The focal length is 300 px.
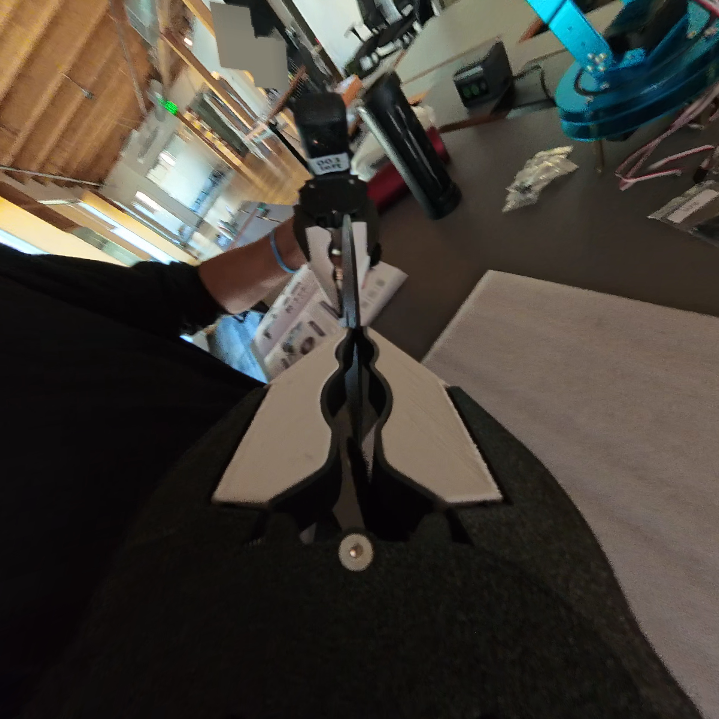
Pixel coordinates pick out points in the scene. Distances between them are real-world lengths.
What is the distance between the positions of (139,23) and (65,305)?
24.474ft

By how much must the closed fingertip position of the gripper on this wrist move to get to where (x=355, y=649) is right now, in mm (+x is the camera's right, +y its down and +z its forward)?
(0, 55, -111)

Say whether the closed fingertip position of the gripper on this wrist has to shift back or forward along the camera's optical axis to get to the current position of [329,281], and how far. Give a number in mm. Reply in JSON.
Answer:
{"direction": "forward", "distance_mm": 146}

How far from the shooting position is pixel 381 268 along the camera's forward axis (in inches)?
19.75

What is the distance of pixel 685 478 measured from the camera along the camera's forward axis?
0.182 metres

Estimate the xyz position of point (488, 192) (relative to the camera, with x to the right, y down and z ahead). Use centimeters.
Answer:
(17.7, -23.0, 41.6)

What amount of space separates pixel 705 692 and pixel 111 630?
260 mm

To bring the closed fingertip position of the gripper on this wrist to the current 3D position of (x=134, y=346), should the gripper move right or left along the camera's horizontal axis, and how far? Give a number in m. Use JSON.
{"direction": "left", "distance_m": 0.279}

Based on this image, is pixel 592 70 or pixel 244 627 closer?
pixel 244 627

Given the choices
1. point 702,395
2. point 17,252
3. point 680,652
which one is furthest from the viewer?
point 17,252

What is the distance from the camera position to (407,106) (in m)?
0.358

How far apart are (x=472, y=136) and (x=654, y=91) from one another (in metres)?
0.311

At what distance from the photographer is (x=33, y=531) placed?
8.76 inches

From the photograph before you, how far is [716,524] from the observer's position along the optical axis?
0.548 ft

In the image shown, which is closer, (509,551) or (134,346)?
(509,551)

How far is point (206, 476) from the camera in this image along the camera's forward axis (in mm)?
68

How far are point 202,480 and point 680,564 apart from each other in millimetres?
253

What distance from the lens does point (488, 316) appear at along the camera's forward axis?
12.80 inches

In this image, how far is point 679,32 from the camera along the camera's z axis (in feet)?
0.774

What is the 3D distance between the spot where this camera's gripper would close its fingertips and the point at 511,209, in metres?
0.338

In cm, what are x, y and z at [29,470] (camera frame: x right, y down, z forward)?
(-26.2, 8.8, 24.0)

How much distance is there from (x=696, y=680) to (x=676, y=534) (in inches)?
2.58

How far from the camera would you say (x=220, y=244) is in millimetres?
4097

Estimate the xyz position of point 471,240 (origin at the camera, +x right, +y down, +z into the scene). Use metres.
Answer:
(0.147, -0.157, 0.397)

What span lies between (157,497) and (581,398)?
0.276m

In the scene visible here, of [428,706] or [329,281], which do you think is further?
[329,281]

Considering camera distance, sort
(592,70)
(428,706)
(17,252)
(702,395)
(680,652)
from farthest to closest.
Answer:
(17,252), (592,70), (702,395), (680,652), (428,706)
